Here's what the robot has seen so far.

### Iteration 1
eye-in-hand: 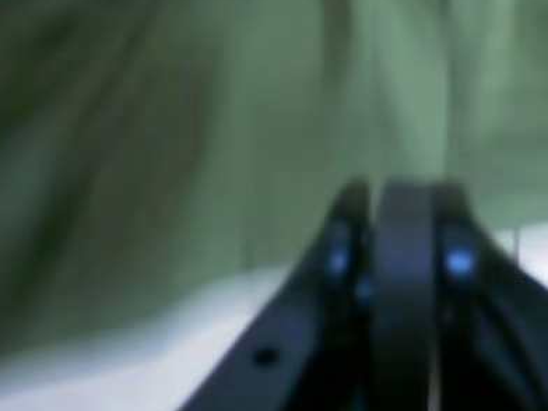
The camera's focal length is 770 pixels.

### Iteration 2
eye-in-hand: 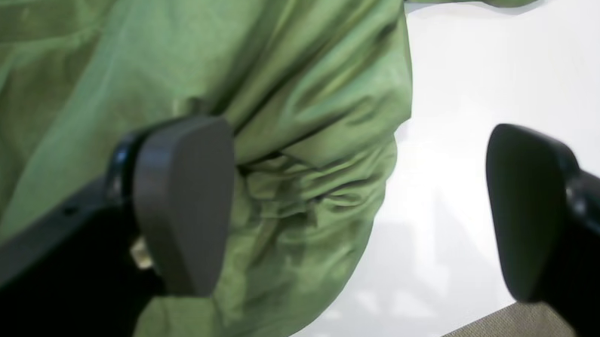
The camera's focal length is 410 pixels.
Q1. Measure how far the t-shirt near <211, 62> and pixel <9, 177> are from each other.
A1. 15.8 cm.

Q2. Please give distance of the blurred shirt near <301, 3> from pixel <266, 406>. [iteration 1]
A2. 13.4 cm.

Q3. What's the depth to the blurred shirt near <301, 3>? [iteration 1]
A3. 19.0 cm.

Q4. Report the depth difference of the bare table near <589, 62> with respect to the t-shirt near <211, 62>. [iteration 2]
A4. 7.4 cm.

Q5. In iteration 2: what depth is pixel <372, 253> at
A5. 26.1 cm.

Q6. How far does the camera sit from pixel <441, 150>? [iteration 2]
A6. 25.6 cm.

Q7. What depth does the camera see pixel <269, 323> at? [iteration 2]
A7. 25.4 cm.

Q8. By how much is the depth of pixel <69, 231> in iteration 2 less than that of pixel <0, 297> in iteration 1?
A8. 14.1 cm.

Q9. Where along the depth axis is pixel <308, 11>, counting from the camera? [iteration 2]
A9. 19.4 cm.

